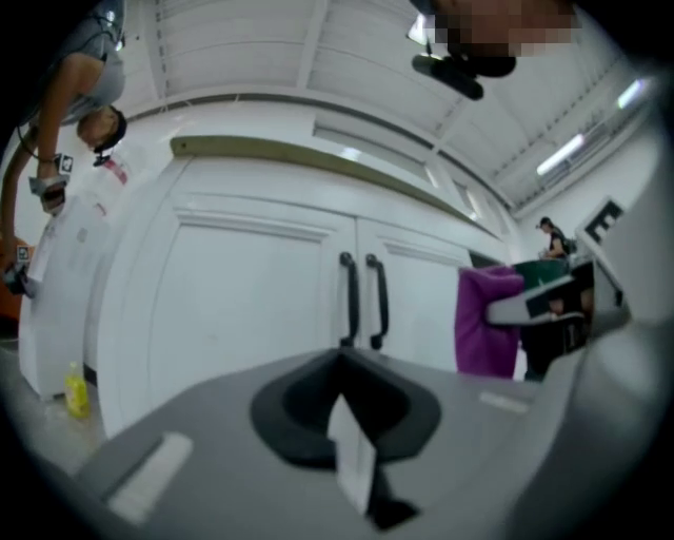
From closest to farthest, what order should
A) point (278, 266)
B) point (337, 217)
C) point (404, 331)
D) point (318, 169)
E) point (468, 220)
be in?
point (278, 266)
point (404, 331)
point (337, 217)
point (318, 169)
point (468, 220)

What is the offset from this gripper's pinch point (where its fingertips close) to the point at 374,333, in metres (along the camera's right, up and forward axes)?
(0.034, -0.022, 0.069)

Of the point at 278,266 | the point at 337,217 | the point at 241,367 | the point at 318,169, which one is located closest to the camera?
the point at 241,367

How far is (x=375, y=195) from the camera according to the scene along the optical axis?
0.268 m

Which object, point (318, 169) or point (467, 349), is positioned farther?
point (318, 169)

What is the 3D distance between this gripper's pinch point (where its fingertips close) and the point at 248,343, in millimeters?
106

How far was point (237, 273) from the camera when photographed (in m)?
0.159

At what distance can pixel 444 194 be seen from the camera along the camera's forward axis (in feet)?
1.100

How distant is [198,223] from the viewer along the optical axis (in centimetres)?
15.8

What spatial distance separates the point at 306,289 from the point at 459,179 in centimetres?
323.3

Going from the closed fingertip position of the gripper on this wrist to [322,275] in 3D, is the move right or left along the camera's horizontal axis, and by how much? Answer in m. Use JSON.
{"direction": "left", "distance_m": 0.028}

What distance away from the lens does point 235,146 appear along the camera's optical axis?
0.189 metres

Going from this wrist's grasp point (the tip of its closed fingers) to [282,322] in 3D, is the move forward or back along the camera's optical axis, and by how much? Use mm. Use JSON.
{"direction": "forward", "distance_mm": 48}

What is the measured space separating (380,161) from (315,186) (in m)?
0.150

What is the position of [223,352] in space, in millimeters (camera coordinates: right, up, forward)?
(-115, -82, 127)

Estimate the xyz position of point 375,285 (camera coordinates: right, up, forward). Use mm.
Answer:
(47, -19, 203)

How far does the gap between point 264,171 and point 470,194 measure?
331.3 cm

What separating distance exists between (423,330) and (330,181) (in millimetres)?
278

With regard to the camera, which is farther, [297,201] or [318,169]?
[318,169]

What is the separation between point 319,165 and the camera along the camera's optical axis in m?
0.242

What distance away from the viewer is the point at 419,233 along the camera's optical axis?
0.272 meters

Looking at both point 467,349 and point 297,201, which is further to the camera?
point 297,201

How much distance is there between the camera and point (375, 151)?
1.597 meters

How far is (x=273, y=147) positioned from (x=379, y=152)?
6.430ft

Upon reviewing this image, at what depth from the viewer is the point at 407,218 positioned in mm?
274

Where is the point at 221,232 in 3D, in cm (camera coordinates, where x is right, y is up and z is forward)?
(-14.5, 4.7, 16.6)

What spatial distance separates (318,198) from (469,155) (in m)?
3.247
